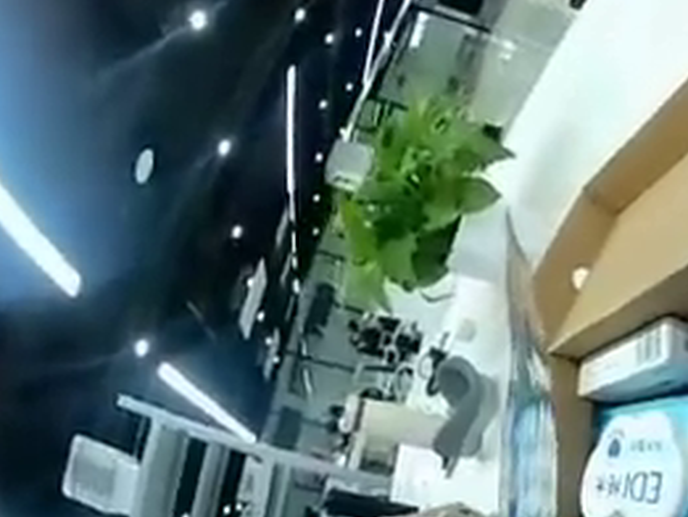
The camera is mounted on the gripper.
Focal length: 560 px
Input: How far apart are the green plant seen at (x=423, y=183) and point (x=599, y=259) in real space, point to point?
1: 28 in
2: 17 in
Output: 2
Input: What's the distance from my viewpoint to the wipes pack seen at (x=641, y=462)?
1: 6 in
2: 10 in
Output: 2
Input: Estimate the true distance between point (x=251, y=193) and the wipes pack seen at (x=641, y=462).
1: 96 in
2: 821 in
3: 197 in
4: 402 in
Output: 3
